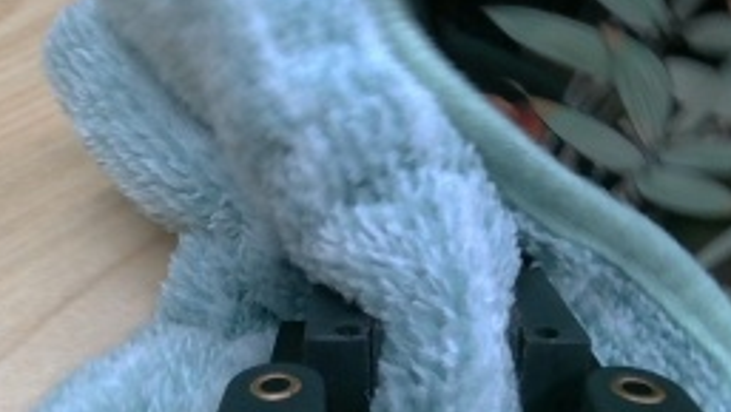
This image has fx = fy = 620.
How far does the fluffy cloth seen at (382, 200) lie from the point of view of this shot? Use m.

0.082 m.

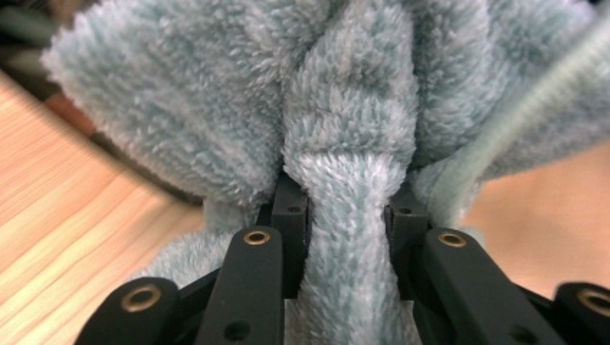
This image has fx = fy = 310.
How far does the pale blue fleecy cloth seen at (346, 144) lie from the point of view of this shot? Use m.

0.078 m.

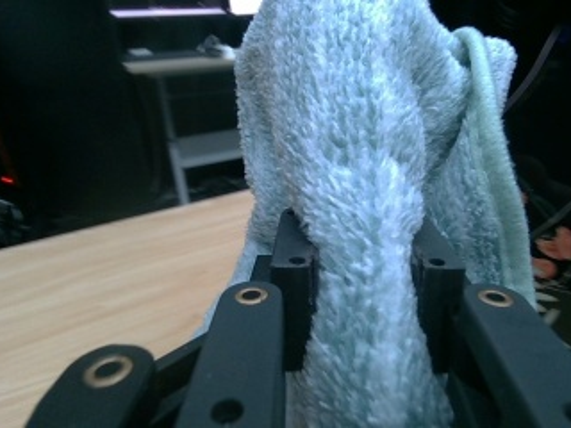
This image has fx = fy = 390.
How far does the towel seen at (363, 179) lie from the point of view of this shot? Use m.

0.083 m.

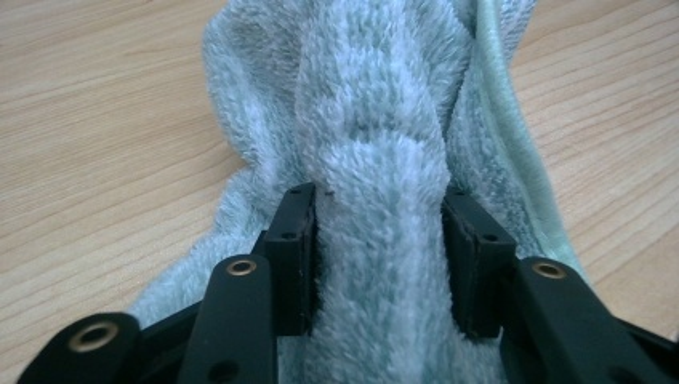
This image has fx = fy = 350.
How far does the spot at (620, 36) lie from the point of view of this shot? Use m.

0.171 m.

